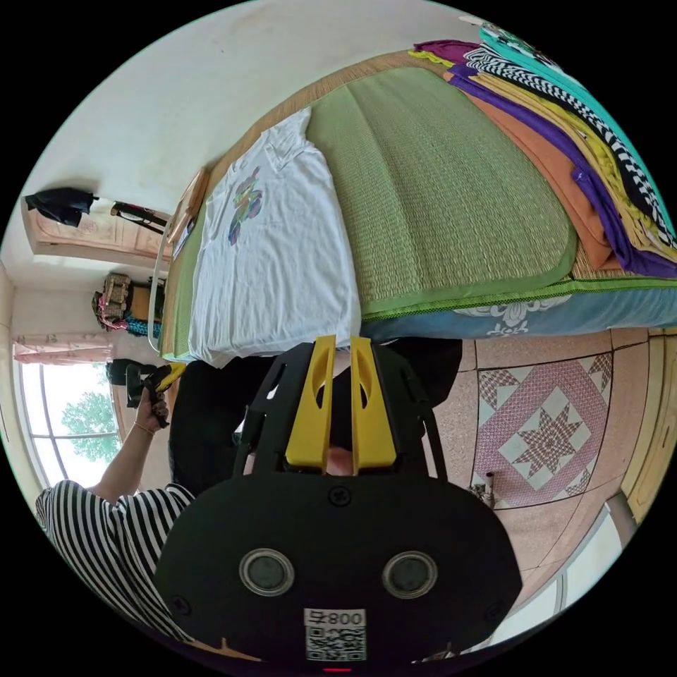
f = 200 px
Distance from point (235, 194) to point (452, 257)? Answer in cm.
Somewhere around 62.2 cm.

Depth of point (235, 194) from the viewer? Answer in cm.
It's roughly 43.9 cm from the lens.

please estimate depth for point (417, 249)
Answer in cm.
18.6 cm, roughly.

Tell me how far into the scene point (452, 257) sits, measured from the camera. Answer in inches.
6.7 in or so.

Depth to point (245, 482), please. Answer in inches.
I'd say 1.8 in.

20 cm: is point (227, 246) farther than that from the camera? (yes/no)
yes

